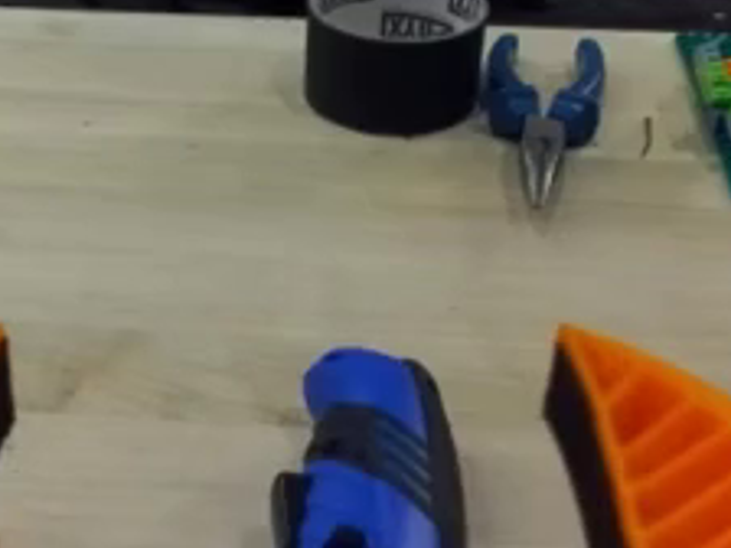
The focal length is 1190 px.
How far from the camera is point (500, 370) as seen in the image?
0.439 meters

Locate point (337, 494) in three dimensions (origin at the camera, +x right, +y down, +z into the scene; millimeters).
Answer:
(-8, 62, 335)

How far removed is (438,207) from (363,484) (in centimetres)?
20.5

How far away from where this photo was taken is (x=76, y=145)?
0.540 m

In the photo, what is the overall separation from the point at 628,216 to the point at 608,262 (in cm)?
3.6

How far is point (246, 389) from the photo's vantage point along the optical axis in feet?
1.376

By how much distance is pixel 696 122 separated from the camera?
1.948 feet

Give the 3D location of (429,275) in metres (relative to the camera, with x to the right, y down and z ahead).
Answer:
(0.024, 0.001, 0.481)

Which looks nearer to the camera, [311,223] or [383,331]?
[383,331]

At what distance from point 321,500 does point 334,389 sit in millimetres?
48

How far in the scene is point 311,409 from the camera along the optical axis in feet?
1.271

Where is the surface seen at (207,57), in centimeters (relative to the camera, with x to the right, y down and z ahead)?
(-8.3, -11.2, 61.4)

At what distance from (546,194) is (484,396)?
124mm

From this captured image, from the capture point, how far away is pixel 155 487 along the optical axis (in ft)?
1.243

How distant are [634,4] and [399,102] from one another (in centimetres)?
249.1

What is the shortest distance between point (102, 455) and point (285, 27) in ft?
1.067

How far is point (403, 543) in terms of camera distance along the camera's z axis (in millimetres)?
320

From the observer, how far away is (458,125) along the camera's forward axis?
57.7cm

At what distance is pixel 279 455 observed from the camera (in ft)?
1.299
